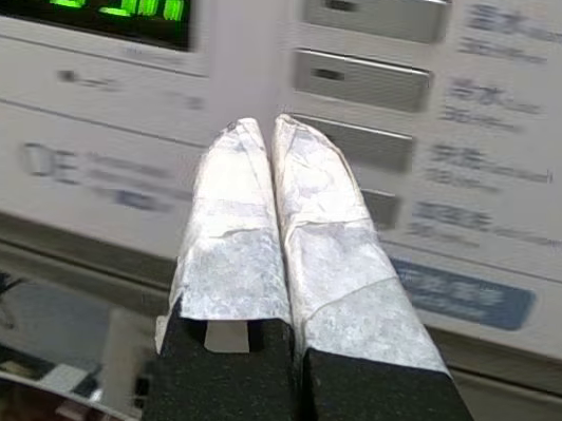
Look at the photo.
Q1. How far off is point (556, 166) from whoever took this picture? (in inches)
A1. Roughly 6.0 inches

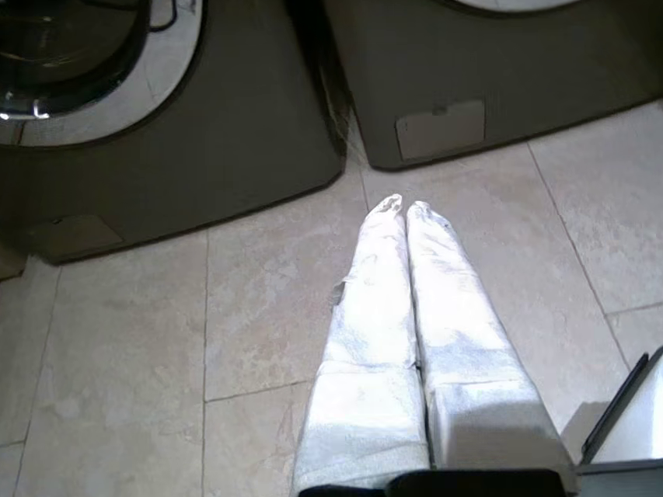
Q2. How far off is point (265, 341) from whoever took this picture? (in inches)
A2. Roughly 36.2 inches

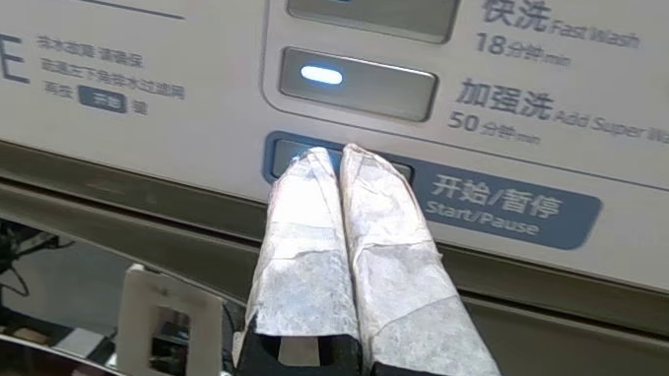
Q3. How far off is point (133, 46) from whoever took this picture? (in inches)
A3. Roughly 4.8 inches

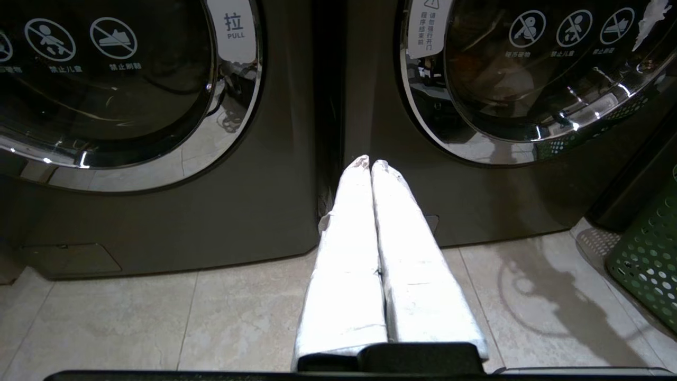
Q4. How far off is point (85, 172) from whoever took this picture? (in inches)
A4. Roughly 23.3 inches

